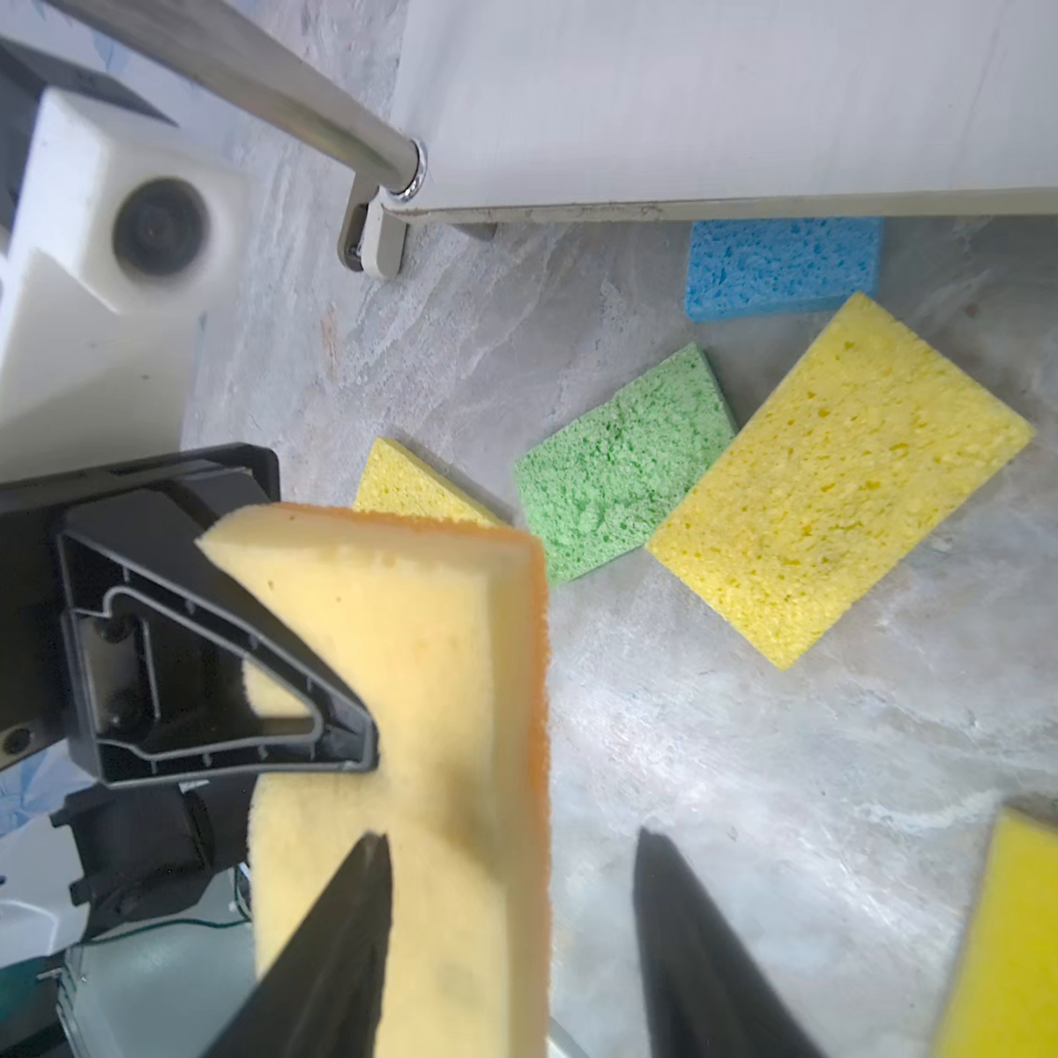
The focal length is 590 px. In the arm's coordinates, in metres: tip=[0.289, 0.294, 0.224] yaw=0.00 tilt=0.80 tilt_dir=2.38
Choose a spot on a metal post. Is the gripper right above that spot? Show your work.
Metal post: at (260, 82)
Spot straight below the gripper: (537, 847)
Error right in the picture ≈ -0.166 m
Error up in the picture ≈ 0.232 m
Picture right, in the arm's axes = (cos(yaw), sin(yaw)) = (cos(0.00), sin(0.00)) = (1.000, 0.000)
Picture up, in the arm's axes = (-sin(yaw), cos(yaw)) = (0.000, 1.000)
Move = error right * picture right + error up * picture up = -0.166 * (1.000, 0.000) + 0.232 * (0.000, 1.000) = (-0.166, 0.232) m
New position = tip + move = (0.289, 0.294) + (-0.166, 0.232) = (0.123, 0.526) m
Distance to move = sqrt((-0.166)^2 + 0.232^2) = 0.285 m
Lined up (within 0.02 m)? 0.285 >= 0.02, so no
